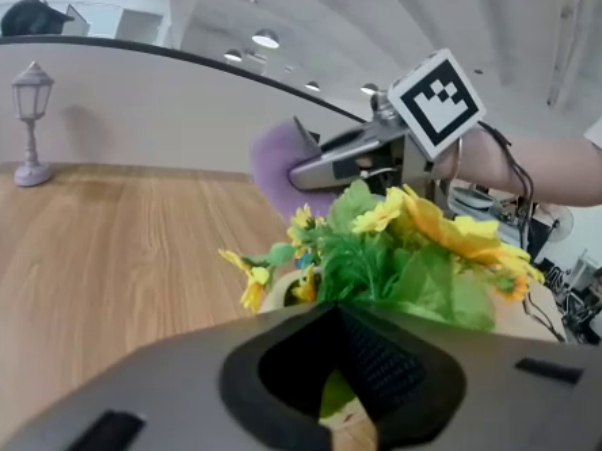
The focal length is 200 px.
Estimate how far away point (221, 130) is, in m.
0.43
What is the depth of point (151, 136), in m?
0.34
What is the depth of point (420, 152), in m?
0.16
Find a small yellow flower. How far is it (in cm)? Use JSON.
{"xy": [388, 210], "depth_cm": 12.3}
